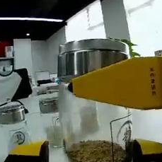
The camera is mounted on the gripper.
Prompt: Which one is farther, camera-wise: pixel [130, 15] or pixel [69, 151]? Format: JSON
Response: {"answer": "pixel [130, 15]"}

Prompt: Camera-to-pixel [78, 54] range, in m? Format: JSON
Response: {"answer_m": 0.09}

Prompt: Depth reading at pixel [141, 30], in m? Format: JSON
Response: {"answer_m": 2.43}

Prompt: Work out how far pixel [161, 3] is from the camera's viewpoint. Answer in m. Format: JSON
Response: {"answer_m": 1.99}

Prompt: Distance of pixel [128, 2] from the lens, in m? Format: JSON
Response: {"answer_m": 2.53}

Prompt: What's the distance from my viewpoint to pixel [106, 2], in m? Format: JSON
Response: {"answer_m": 2.93}

